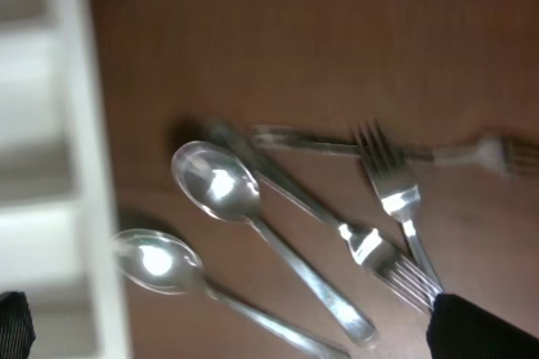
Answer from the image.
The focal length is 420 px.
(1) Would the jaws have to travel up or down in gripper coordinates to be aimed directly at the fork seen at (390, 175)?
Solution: Down
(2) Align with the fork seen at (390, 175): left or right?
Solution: Right
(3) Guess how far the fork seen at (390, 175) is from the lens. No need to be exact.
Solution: 29 centimeters
